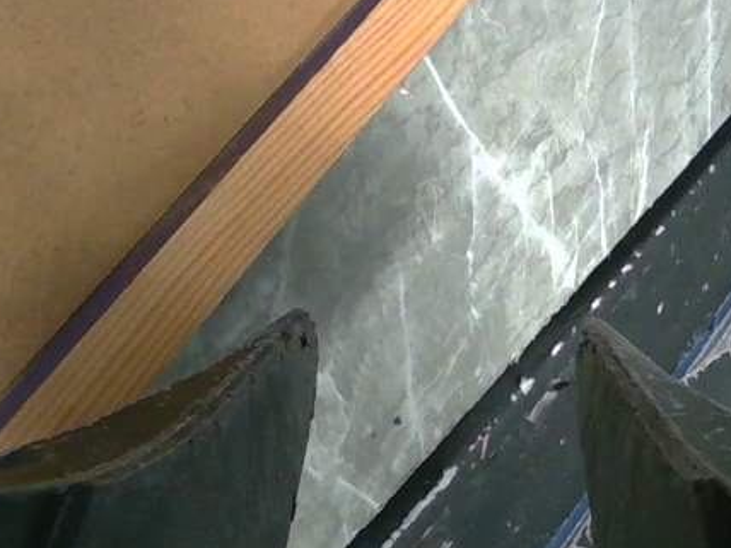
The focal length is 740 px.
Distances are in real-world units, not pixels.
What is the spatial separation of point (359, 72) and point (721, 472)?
0.343 feet

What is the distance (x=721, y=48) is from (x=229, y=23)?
0.668ft

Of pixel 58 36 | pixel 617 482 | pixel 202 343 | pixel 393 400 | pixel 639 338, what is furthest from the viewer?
pixel 639 338

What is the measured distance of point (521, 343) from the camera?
0.22 metres

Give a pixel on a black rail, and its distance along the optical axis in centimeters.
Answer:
[713, 272], 28.2 centimeters

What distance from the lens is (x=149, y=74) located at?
0.13 meters

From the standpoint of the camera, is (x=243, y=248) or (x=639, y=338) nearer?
(x=243, y=248)

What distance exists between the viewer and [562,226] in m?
0.22

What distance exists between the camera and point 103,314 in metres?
0.13

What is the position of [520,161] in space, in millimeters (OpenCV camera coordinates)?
(44, -32, 205)

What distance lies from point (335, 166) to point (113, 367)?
0.213ft

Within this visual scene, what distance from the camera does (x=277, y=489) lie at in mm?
123

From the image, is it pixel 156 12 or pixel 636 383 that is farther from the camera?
pixel 156 12

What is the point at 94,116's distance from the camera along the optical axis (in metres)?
0.13

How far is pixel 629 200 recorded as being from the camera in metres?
0.24

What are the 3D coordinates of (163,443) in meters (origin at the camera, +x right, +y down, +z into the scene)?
(-0.022, 0.019, 0.087)

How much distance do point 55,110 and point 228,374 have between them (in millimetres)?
52

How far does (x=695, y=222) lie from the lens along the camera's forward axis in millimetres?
267
